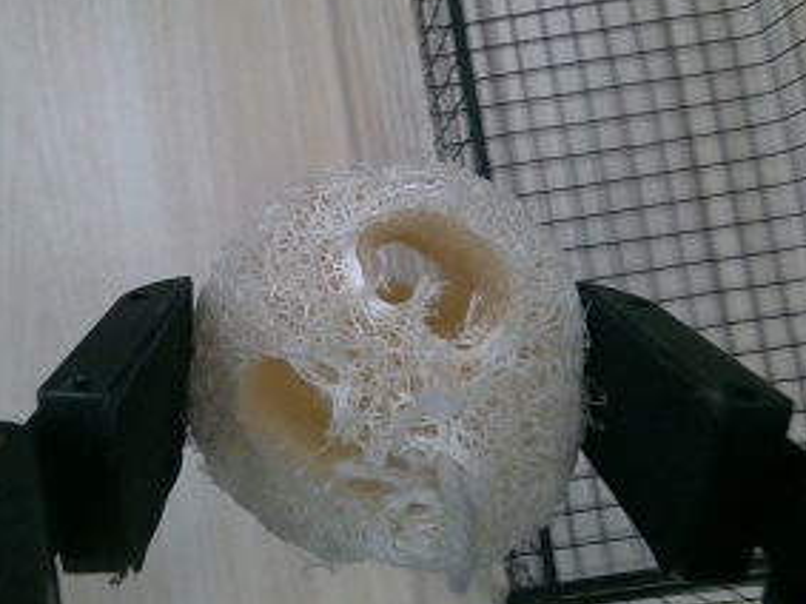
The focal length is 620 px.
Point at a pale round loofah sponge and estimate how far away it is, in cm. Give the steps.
Pixel: (391, 340)
Edges: (354, 561), (427, 163)
Apparent span = sqrt((427 - 354)^2 + (561 - 163)^2) = 405 px
Physical span: about 5.6 cm
Distance = focal length * physical span / apparent span = 620 * 5.6 / 405 = 8.6 cm
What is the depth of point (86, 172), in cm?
26.7
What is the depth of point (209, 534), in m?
0.26
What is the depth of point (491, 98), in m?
0.26
